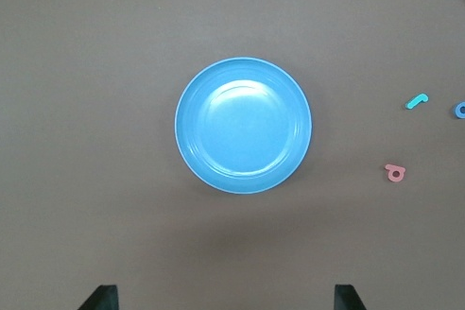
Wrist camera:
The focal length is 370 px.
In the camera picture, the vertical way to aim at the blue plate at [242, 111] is up.
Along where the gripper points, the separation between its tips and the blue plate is 39.0 cm.
